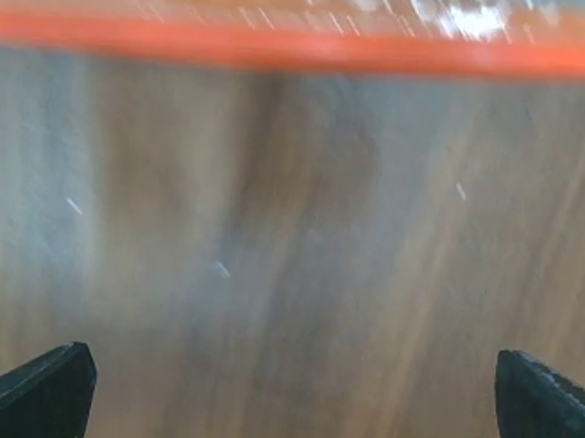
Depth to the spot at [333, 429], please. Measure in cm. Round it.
24 cm.

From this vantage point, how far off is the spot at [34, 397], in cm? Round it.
12 cm.

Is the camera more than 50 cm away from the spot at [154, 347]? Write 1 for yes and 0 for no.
0

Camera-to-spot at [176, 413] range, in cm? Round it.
23 cm.

